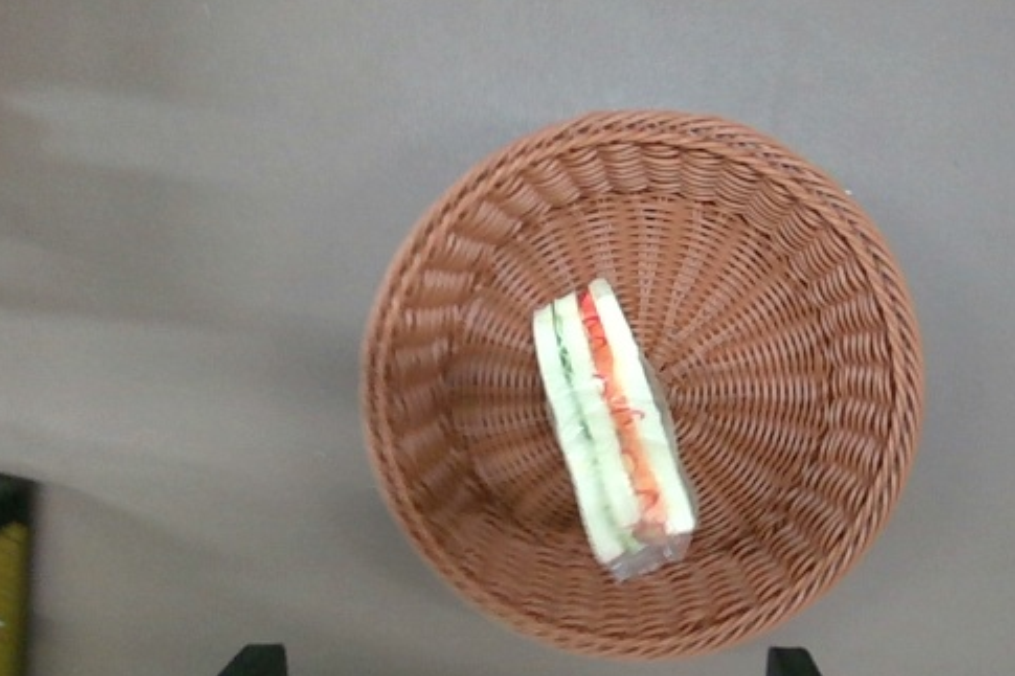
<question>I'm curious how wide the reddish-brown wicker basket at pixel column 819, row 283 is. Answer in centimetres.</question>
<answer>I'd put it at 29.0 cm.</answer>
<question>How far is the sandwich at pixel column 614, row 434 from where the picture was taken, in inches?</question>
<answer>Maybe 15.2 in.</answer>
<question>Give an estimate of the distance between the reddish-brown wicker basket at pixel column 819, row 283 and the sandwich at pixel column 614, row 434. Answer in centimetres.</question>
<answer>My estimate is 15.0 cm.</answer>
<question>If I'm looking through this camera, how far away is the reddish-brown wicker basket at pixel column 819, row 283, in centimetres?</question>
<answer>Estimated at 44.3 cm.</answer>
